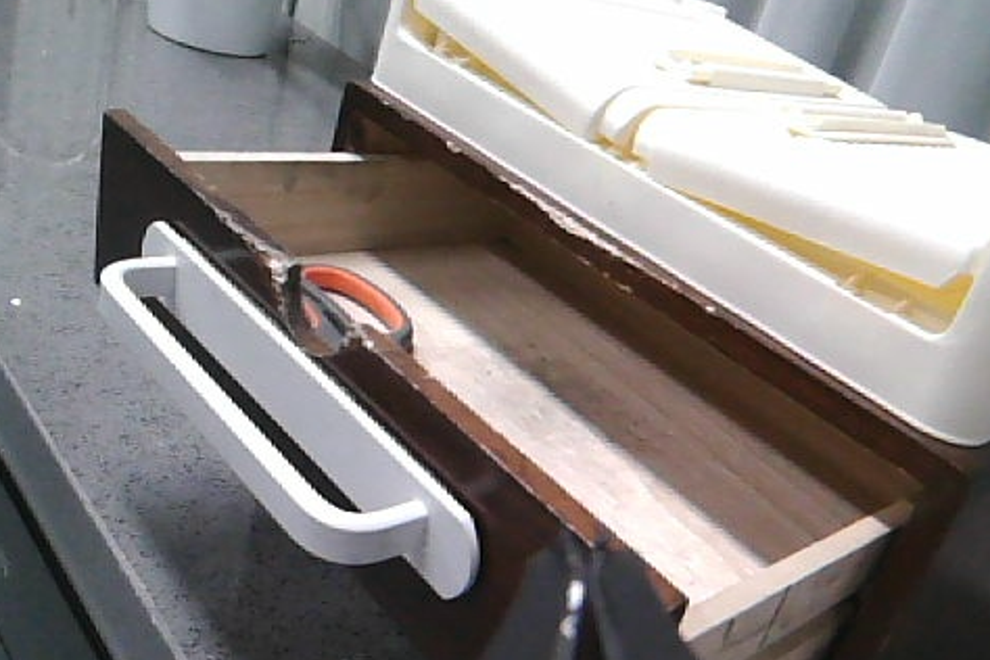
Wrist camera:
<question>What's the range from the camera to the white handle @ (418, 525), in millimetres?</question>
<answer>282</answer>
